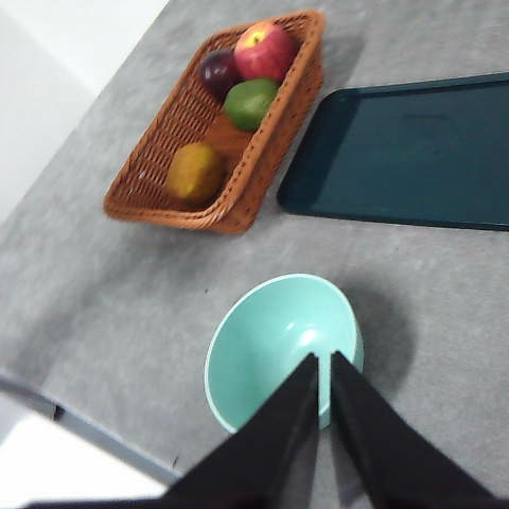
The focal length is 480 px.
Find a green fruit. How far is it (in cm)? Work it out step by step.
Pixel: (248, 100)
Endpoints: (235, 127), (259, 78)
Apparent span = sqrt((259 - 235)^2 + (127 - 78)^2) = 55 px
Physical span: about 5.9 cm
Distance from the camera = focal length * physical span / apparent span = 480 * 5.9 / 55 = 51.5 cm
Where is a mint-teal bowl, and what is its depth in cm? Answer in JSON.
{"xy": [296, 315], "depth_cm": 38.6}
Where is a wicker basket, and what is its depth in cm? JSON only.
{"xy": [190, 117], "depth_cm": 59.3}
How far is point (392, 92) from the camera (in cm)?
49.2
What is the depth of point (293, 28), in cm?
54.5
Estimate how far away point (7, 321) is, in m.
0.60
